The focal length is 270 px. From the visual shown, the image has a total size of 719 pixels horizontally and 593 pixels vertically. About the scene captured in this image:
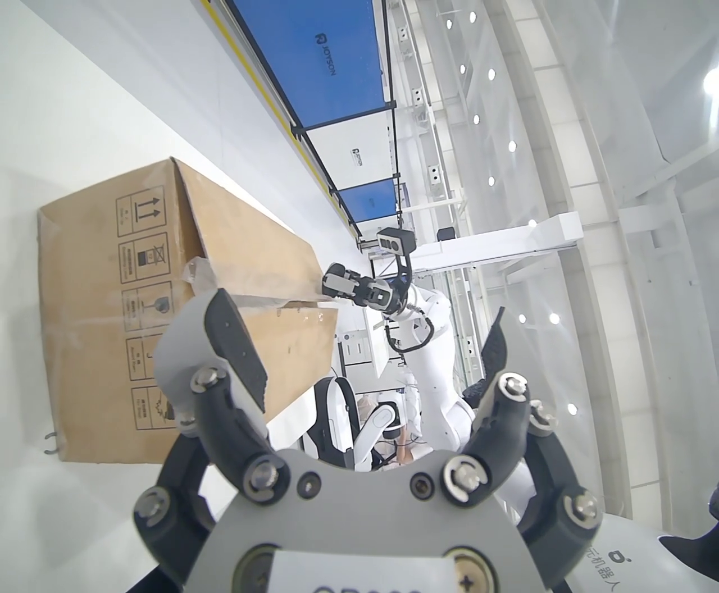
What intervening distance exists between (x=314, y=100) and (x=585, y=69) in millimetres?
4523

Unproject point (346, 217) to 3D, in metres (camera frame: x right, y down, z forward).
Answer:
(-0.371, -1.497, 5.015)

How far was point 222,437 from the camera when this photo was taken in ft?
0.220

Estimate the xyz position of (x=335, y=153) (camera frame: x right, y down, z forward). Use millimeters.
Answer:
(-391, -1795, 3306)

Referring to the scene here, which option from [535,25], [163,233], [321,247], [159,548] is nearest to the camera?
[159,548]

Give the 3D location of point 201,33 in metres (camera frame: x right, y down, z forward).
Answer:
(-0.991, -1.572, 1.472)

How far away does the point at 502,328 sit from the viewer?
105 mm

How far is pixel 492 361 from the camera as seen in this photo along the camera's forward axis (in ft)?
0.333

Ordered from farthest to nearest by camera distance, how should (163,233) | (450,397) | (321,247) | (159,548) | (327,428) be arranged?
(321,247) > (327,428) > (450,397) > (163,233) > (159,548)

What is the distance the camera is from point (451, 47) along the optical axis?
5538 mm

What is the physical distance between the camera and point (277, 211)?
228.8cm

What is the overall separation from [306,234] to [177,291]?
9.530ft

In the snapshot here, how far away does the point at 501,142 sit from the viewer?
5423 millimetres

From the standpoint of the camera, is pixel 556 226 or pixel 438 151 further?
pixel 438 151

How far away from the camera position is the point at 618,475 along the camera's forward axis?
4.209 metres

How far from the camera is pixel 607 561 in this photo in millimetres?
276

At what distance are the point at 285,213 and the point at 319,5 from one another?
151.2cm

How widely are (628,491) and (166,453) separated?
669.6cm

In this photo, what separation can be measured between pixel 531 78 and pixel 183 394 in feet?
21.157

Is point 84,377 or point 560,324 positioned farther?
point 560,324

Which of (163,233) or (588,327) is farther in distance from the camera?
(588,327)

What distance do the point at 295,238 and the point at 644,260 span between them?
18.986 ft

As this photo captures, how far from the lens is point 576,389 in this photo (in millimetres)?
4760
